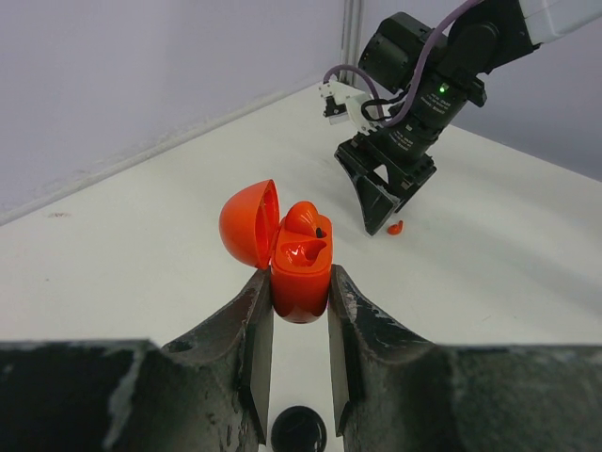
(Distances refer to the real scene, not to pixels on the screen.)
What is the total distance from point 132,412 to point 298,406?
334 mm

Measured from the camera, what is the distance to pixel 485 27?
309mm

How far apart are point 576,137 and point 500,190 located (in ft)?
0.717

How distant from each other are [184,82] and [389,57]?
1.301 ft

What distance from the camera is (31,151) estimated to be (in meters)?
0.506

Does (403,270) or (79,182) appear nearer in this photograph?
(403,270)

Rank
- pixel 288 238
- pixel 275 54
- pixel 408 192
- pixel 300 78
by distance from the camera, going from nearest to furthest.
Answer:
pixel 288 238 < pixel 408 192 < pixel 275 54 < pixel 300 78

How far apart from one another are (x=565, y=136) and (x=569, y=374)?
31.49 inches

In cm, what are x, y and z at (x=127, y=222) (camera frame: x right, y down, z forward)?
(-25.6, -0.4, 52.2)

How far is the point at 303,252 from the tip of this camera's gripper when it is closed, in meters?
0.025

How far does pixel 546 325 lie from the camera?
1.344 feet

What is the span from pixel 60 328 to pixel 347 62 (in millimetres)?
805

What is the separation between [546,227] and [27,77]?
732mm

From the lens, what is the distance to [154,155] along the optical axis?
64.1cm

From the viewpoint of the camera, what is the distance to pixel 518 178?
607mm

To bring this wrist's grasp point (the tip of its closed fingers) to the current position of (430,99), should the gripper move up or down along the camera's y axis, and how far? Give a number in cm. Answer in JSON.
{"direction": "up", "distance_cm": 14.7}

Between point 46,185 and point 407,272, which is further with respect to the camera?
point 46,185

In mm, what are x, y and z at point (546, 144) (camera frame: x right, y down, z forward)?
(459, -155, 697)

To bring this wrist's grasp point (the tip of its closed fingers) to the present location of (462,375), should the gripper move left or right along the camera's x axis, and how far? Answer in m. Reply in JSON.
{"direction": "right", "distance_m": 0.016}

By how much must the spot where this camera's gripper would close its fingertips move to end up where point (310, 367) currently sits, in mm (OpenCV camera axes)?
(7, 126, 224)

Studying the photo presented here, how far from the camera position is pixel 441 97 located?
365 millimetres

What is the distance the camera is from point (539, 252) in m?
0.488

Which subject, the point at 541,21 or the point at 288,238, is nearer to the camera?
the point at 288,238

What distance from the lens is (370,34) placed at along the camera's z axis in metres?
0.834

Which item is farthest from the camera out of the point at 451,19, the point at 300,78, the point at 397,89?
the point at 300,78

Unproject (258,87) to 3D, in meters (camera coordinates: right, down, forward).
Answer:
(-0.100, -0.285, 0.756)

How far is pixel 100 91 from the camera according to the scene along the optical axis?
1.756 ft
